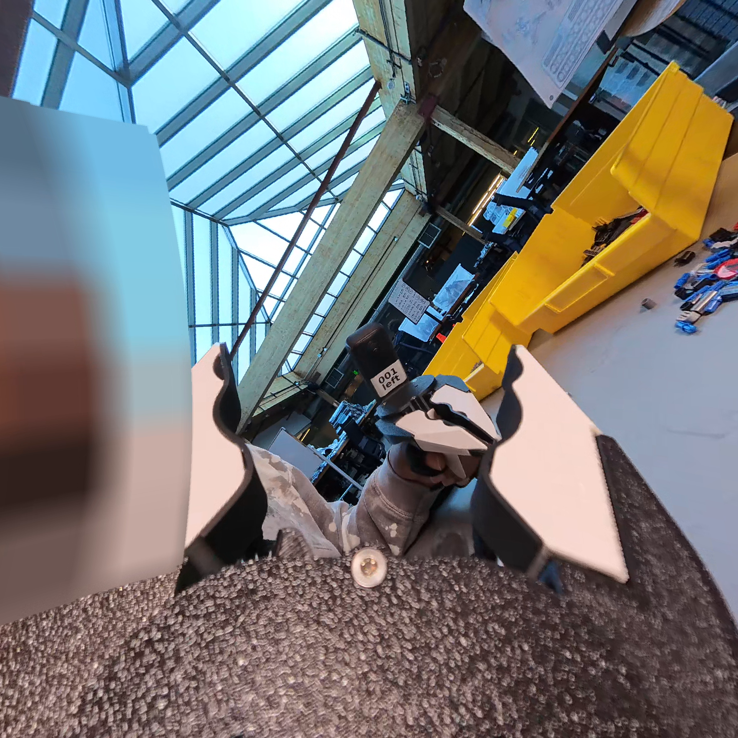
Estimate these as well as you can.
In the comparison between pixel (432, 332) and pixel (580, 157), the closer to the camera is pixel (432, 332).
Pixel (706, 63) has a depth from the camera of 3.54 m.
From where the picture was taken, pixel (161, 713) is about 0.04 m away.
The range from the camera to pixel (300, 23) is 3.88 m.
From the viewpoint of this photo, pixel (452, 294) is 3.01 m away.
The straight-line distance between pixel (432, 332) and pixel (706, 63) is 4.48 m.
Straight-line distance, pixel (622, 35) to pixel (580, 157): 4.91 m.
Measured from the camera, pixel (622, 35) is 0.24 m away.
